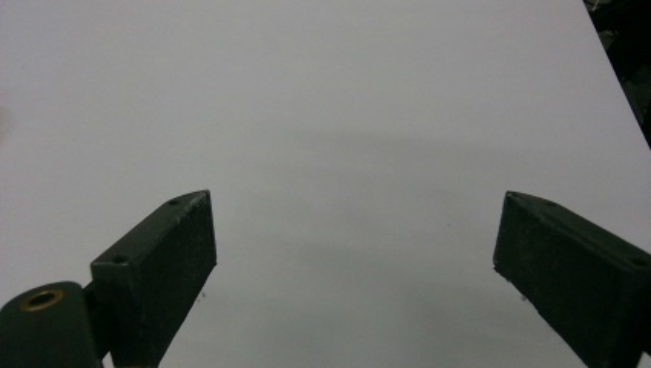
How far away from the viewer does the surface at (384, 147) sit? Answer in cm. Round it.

17 centimeters

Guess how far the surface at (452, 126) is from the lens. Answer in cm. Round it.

17 centimeters

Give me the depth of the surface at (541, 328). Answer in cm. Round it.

12 centimeters

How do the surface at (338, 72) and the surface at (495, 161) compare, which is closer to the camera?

The surface at (495, 161)

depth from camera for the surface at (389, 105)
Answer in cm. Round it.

18 centimeters

